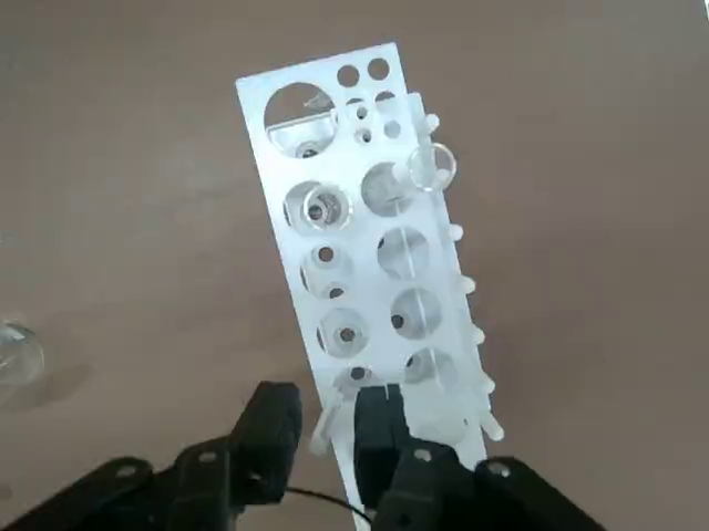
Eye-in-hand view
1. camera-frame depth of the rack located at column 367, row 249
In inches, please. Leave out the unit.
7.3
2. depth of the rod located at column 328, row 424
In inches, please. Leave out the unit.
7.5
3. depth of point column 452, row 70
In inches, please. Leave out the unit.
10.7
